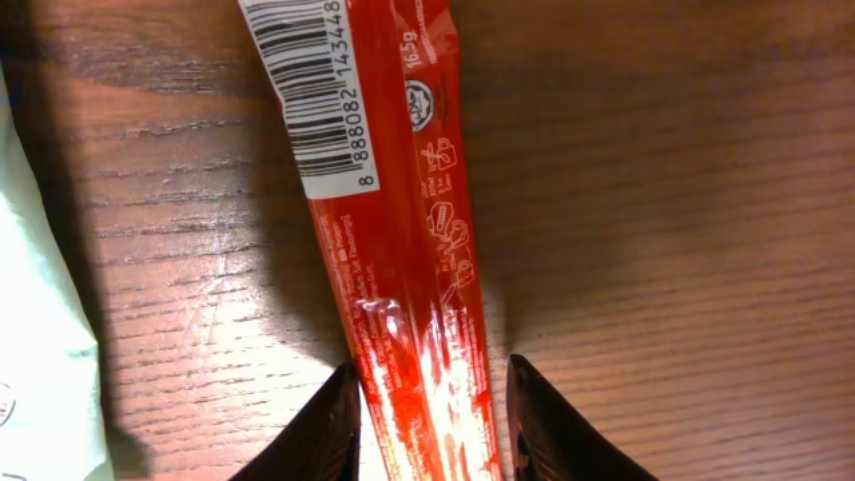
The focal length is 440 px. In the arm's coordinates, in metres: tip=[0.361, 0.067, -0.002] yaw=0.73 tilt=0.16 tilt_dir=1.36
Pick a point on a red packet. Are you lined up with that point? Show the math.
Red packet: at (361, 55)
Spot straight below the gripper: (422, 397)
Offset right in the picture ≈ -0.010 m
Offset up in the picture ≈ 0.070 m
Picture right, in the arm's axes = (cos(yaw), sin(yaw)) = (cos(0.73), sin(0.73)) = (0.745, 0.667)
Picture up, in the arm's axes = (-sin(yaw), cos(yaw)) = (-0.667, 0.745)
Move = offset right · picture right + offset up · picture up = -0.010 · (0.745, 0.667) + 0.070 · (-0.667, 0.745) = (-0.054, 0.045) m
Goal = tip + move = (0.361, 0.067) + (-0.054, 0.045) = (0.307, 0.112) m
Length of the move = √((-0.054)² + 0.045²) = 0.070 m
Lined up (within 0.02 m)? 0.070 ≥ 0.02, so no
